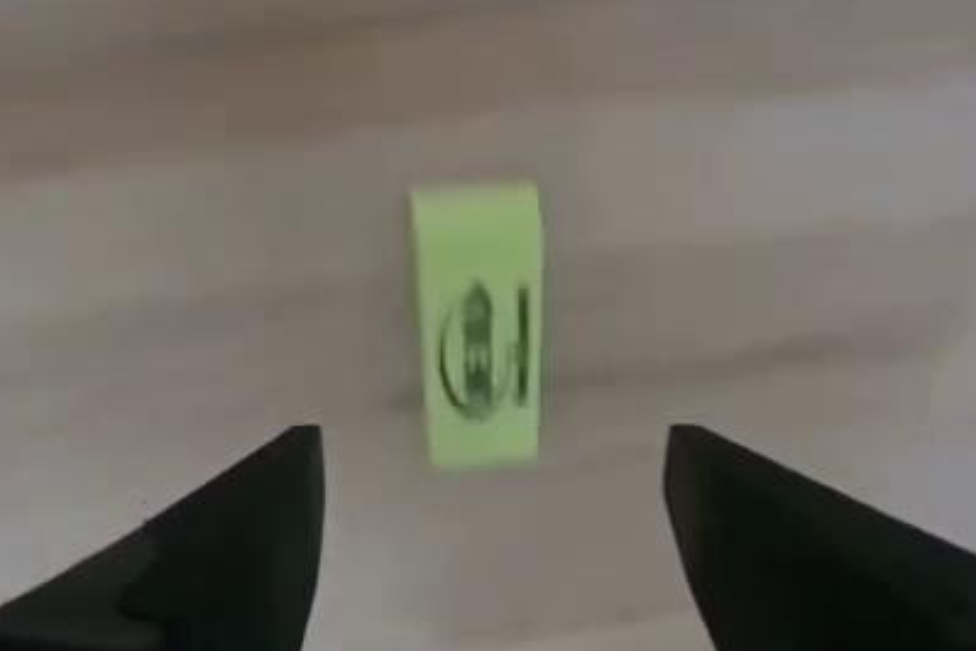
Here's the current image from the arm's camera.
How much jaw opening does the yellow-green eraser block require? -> Best guess: 0.02 m.
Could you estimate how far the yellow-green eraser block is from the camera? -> 0.12 m.
